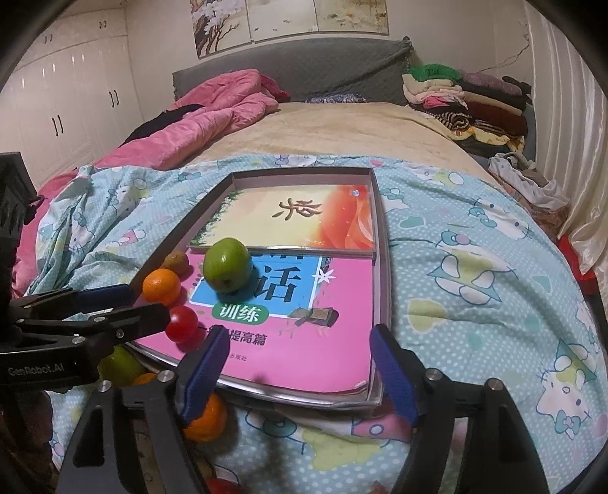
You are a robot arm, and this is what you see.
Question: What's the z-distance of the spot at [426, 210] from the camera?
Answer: 26.2 centimeters

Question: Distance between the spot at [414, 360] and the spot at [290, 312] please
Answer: 11.2 centimeters

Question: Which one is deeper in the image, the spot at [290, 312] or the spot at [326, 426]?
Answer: The spot at [290, 312]

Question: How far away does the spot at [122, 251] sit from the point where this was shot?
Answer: 24.1 centimeters

